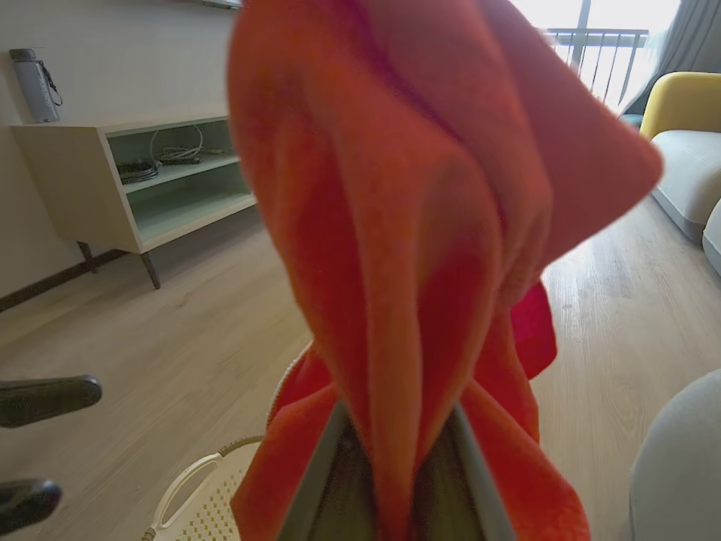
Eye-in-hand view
Q: How far away from the viewer does the spot at (53, 276) sit?
A: 1.38 m
Q: How far away from the viewer does the spot at (215, 168) sit?
A: 1.64 m
Q: How far away from the viewer does the spot at (606, 60) sit?
A: 2.99 m
Q: How far away from the viewer does the spot at (6, 294) sit?
A: 1.26 m
Q: How far away from the viewer does the spot at (282, 296) sit?
A: 1.24 m
Q: How far away from the viewer does the spot at (155, 346) sit?
A: 1.06 m
